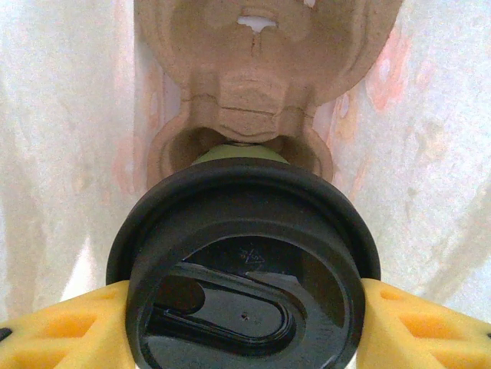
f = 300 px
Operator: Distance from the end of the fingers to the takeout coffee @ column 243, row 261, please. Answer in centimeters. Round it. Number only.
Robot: 3
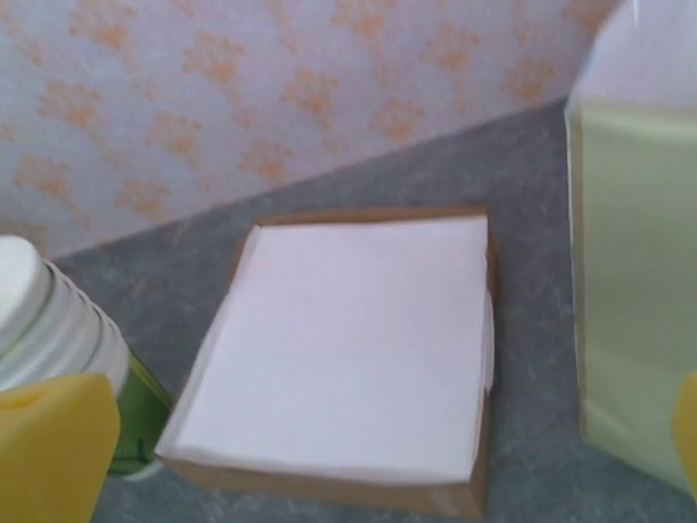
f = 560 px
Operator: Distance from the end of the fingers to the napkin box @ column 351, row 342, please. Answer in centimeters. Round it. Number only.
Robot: 31
